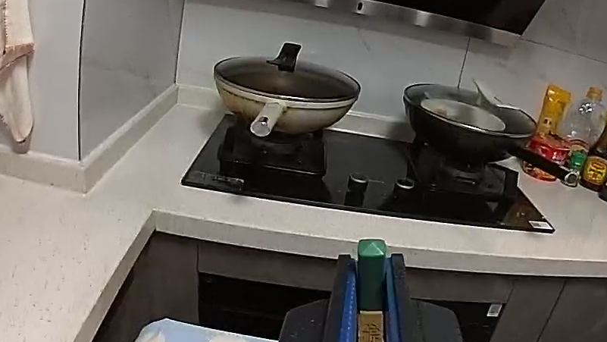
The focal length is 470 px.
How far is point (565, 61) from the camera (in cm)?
131.8
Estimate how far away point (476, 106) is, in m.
1.01
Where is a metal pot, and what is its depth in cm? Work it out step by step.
Position in the image: (283, 93)
Edge pixels: (279, 54), (299, 134)
Span in pixels = sqrt((299 - 279)^2 + (134 - 54)^2) = 82 px
Actual span ≈ 17.4 cm
Depth = focal length * actual span / span in pixels = 470 * 17.4 / 82 = 99.7 cm
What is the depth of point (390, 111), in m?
1.32
